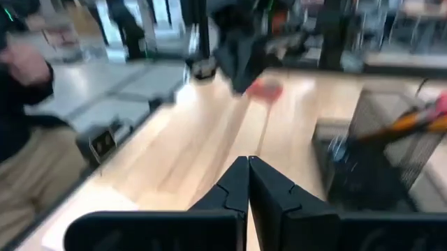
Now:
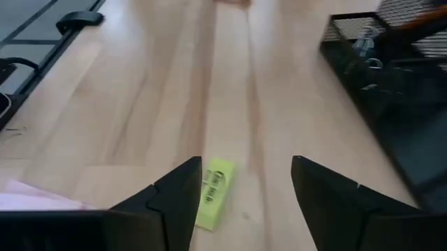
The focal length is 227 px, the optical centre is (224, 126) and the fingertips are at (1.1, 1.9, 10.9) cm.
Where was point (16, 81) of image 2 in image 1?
[119, 133]
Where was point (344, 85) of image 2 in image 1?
[320, 169]
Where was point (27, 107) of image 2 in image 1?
[120, 151]
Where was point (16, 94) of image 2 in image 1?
[117, 142]
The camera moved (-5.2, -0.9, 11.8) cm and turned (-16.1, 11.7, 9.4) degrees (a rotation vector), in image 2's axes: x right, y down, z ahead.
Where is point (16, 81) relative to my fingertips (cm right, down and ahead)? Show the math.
Match in image 1: (119, 133)
Lens distortion: small, but the point shifts too little to triangulate reliably
Depth by eye ≈ 22.8 cm
Right of the camera ≈ -21.2 cm
Down from the camera ≈ -4.6 cm
From the fingertips = (right, down, depth) - fingertips = (-21.2, -4.6, 22.8) - (1.1, 1.9, 10.9) = (-22.3, -6.5, 11.9) cm
Would the fingertips close on that exact spot? no
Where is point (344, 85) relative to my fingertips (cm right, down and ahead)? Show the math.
Match in image 1: (320, 169)
Lens distortion: small
With the camera's turn undone = (320, 169) rotated by (16.1, -11.7, -9.4) degrees = (269, 93)
Parallax in x = 269 - 344 = -75 px
Pixels from centre = 269 - 224 = 45 px
Depth = (focal length × move right - pixels from centre × move ahead) / parallax = (227 × (-5.2) - 45 × 11.8) / (-75) = (-1180.4 - 531) / (-75) = -1711.4 / (-75) = 22.8 cm
Right of the camera = (x - centre x) × depth / focal length = (344 - 224) × 22.8 / 227 = 12.1 cm
Down from the camera = (y - centre y) × depth / focal length = (85 - 126) × 22.8 / 227 = -4.1 cm
From the fingertips = (right, down, depth) - fingertips = (12.1, -4.1, 22.8) - (1.1, 1.9, 10.9) = (11.0, -6.0, 11.9) cm
Would the fingertips close on that exact spot? no
